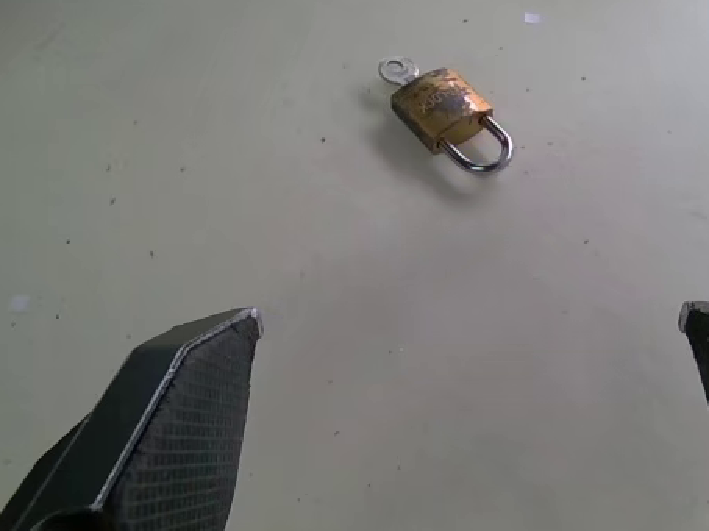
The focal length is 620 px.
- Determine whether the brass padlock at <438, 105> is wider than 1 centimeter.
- yes
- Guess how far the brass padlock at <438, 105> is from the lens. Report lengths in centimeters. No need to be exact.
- approximately 20 centimeters
